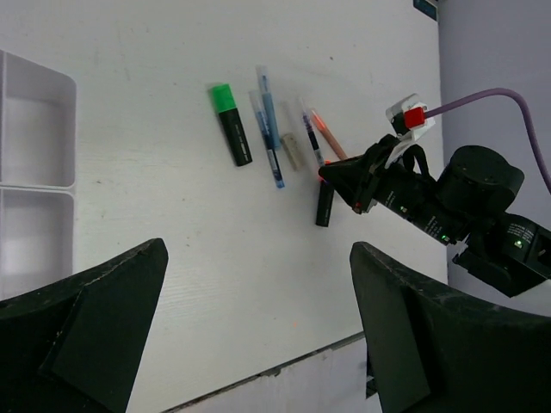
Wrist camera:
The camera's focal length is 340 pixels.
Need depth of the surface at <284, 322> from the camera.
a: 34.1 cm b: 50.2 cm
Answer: b
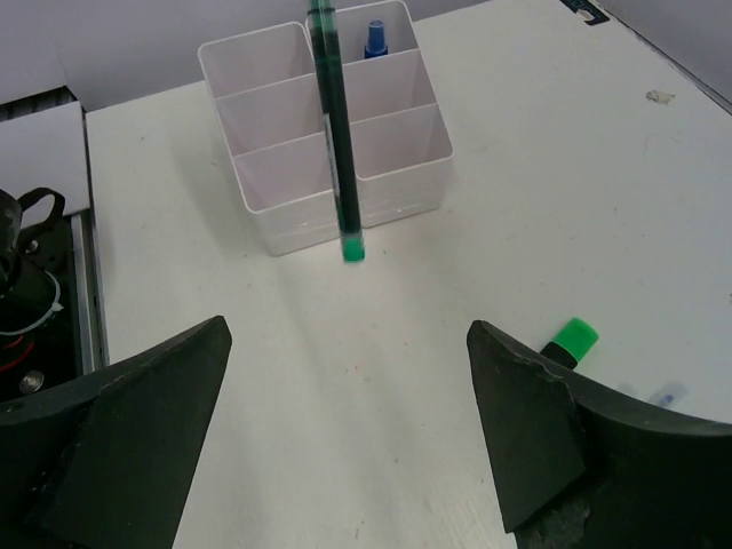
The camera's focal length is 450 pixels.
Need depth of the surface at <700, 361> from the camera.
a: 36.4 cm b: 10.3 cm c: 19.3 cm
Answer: a
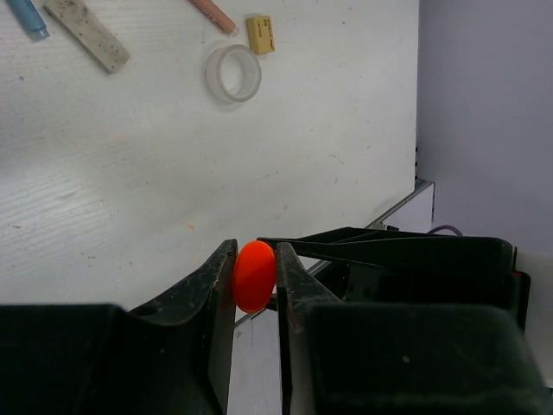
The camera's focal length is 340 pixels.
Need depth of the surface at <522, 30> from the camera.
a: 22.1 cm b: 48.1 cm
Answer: b
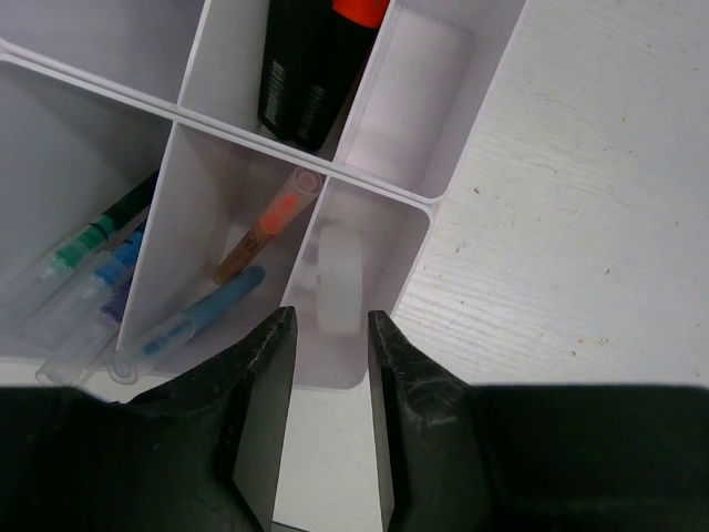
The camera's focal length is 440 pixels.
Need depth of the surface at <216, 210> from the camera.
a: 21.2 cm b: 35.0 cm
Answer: a
